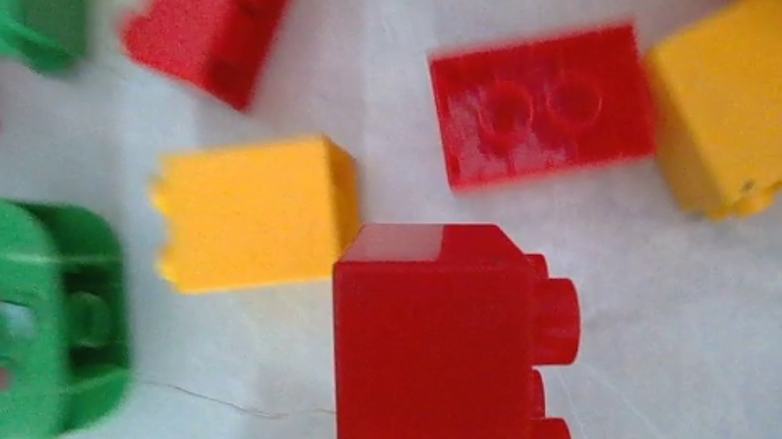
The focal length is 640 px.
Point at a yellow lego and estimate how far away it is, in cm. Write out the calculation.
Position in the image: (756, 122)
Opposite edges: (699, 23), (779, 188)
Apparent size = √((779 − 699)² + (188 − 23)²) = 183 px
Actual size ≈ 4.0 cm
Depth = focal length × actual size / apparent size = 640 × 4.0 / 183 = 14.0 cm
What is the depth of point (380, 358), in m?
0.061
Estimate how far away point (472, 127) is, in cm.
14.7
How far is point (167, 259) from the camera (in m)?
0.143
